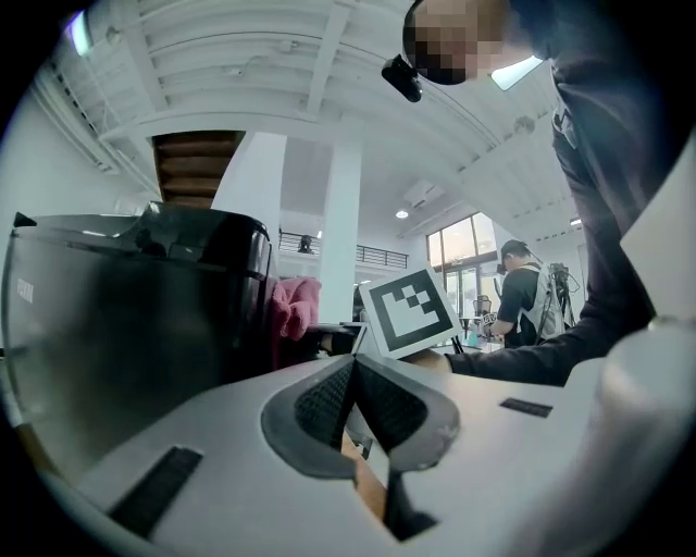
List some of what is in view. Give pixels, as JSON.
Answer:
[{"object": "fridge", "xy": [132, 316]}, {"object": "pink cloth", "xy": [293, 305]}]

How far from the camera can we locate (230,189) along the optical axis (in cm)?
109.6

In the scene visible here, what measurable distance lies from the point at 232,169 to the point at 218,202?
349mm

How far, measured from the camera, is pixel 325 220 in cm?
104.9

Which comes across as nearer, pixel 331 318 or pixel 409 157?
pixel 331 318

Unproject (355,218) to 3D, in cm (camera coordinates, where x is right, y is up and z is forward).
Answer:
(3.5, 39.5, 111.7)

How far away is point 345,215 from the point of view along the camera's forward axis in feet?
3.582

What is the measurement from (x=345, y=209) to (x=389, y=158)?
103.7 centimetres

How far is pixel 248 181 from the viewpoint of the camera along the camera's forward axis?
4.706 feet

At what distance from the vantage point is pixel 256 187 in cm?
170.6

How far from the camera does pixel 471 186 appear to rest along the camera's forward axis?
184.6 centimetres

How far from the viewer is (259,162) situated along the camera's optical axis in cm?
157.7

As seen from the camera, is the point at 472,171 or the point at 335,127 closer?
the point at 335,127

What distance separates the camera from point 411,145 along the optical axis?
151.6cm

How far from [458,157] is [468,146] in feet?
0.665

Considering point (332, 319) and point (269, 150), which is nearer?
point (332, 319)

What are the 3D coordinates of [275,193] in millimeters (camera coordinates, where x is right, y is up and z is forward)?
(-1422, 1558, 2808)

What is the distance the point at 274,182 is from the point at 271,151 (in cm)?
70.4
